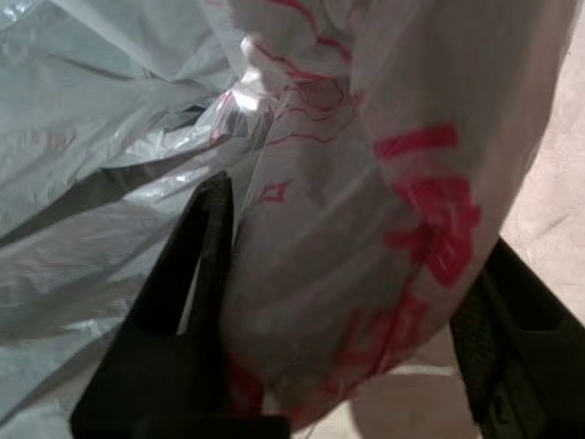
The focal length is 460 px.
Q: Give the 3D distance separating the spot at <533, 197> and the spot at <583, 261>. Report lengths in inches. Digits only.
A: 2.5
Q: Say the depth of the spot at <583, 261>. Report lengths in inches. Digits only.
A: 12.9
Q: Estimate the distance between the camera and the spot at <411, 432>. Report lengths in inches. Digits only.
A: 15.8
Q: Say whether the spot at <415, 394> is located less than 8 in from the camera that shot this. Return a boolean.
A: False
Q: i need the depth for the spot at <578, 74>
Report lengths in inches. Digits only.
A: 11.2
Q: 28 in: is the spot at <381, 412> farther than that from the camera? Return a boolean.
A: False
